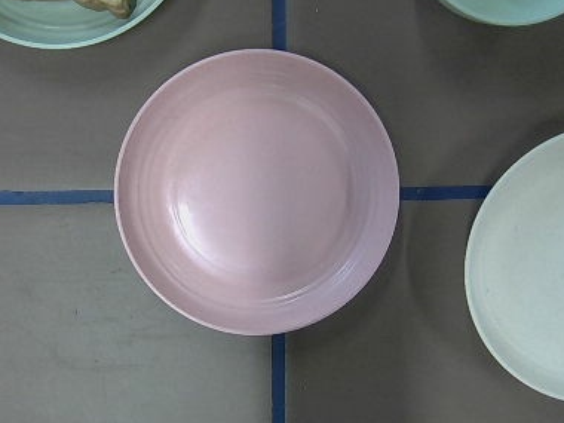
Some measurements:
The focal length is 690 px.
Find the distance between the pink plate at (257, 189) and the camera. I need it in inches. about 20.1 inches
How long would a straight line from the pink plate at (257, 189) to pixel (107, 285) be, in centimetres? about 13.4 centimetres
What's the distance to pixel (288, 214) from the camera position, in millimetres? about 513 millimetres
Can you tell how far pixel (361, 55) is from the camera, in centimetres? about 51.0 centimetres
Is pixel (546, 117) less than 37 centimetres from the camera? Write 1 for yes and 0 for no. 0
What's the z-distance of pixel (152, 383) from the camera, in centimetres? about 51.5 centimetres
